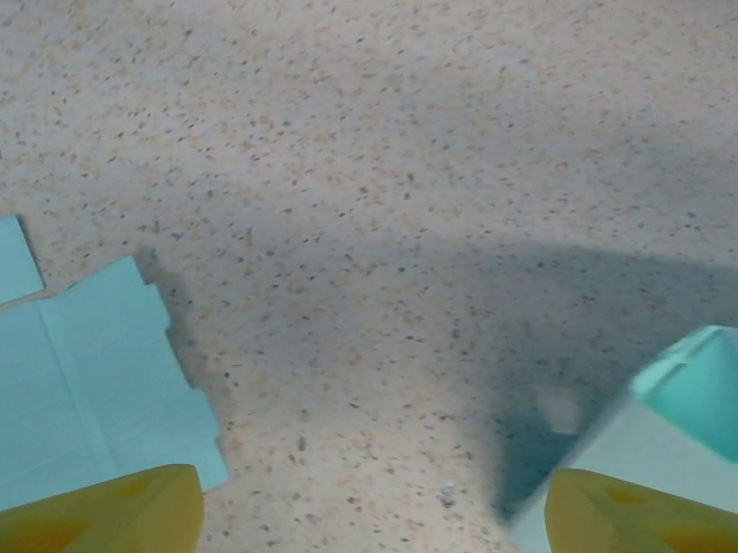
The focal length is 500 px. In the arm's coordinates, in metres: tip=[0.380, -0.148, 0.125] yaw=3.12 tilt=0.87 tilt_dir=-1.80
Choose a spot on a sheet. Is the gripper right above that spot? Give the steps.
Sheet: at (71, 387)
Where the gripper would land: (305, 499)
Gap right in the image ~ -0.092 m
Gap up in the image ~ 0.038 m
Image right, in the arm's axes = (cos(yaw), sin(yaw)) = (cos(3.12), sin(3.12)) = (-1.000, 0.022)
Image up, in the arm's axes = (-sin(yaw), cos(yaw)) = (-0.022, -1.000)
Move = gap right * image right + gap up * image up = -0.092 * (-1.000, 0.022) + 0.038 * (-0.022, -1.000) = (0.091, -0.040) m
New position = tip + move = (0.380, -0.148) + (0.091, -0.040) = (0.471, -0.188) m
Length of the move = sqrt(0.091**2 + (-0.040)**2) = 0.099 m
Lined up (within 0.02 m)? 0.099 >= 0.02, so no
